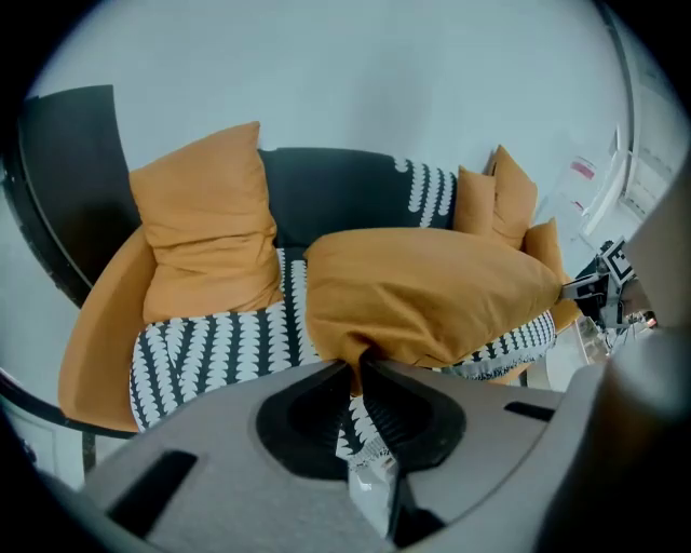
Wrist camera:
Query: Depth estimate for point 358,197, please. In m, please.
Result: 0.457
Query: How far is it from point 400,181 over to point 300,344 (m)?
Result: 0.523
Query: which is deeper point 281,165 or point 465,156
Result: point 465,156
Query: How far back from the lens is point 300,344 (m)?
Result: 0.299
